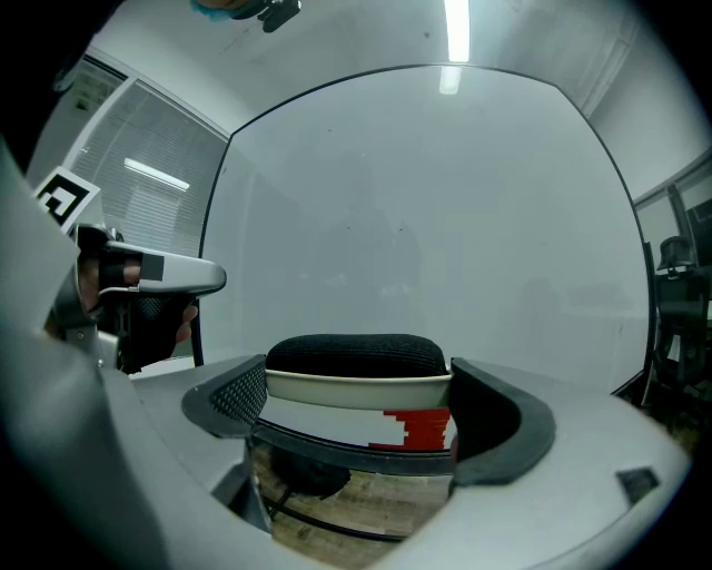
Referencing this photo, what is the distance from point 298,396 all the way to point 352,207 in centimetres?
22.4

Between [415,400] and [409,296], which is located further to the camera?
[409,296]

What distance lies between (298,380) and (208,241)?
1.468ft

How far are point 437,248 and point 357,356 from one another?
0.558ft

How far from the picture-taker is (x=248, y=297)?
0.267 meters

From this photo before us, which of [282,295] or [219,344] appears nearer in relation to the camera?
[282,295]

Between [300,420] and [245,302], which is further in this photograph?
[245,302]

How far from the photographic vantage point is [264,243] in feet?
0.871

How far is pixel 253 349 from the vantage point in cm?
25.7

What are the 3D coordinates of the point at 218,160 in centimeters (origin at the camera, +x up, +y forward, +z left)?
(37.7, 36.3, 42.8)

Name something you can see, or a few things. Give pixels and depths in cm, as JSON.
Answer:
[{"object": "eraser", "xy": [357, 374], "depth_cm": 7.0}, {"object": "whiteboard", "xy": [423, 222], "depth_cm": 19.6}]

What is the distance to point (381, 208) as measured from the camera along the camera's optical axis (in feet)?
0.697

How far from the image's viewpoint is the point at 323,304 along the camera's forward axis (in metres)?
0.224

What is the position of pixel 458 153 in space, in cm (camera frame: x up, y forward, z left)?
(18.9, 18.7, -14.9)

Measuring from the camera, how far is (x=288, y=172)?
26.7cm

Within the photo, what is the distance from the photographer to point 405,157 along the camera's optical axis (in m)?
0.208

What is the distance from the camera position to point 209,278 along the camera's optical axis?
11.5 centimetres

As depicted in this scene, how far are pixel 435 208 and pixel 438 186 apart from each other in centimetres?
3.5
